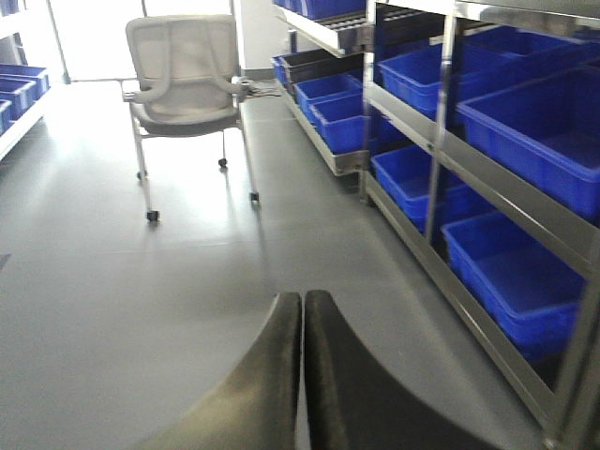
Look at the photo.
> How far is pixel 0,225 from where the picture was taken (metres)?
2.17
> How far is pixel 307,351 from where the picture was taken (metres)?
0.10
> How far is pixel 62,292 from where the picture was taken (metres)?
1.70
> How far is pixel 478,48 from where the picture was taken (metres)?
1.47
> How far is pixel 82,370 from where the picture was taken (metres)?
1.35
> How far is pixel 554,267 from where the picture was taken (metres)?
1.42
> Please tell me the depth of pixel 51,125 as seen from the camera. In metres, please.
3.54
